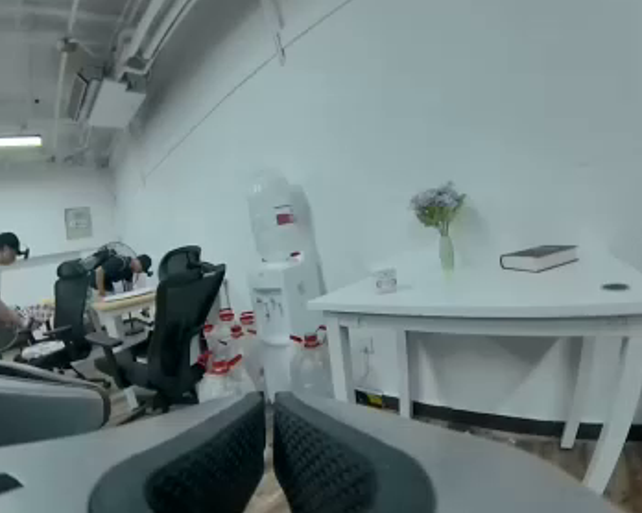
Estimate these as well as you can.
Operator: How far do you reckon the surface at (179, 122) is from the container near (388, 281)?
Robot: 2.75 meters
Operator: Looking at this photo, is the container near (388, 281) or the surface at (386, 100) farther from where the picture was taken?
Robot: The surface at (386, 100)
Operator: Give me the range from the camera to the surface at (183, 242).
Robot: 2.73 meters
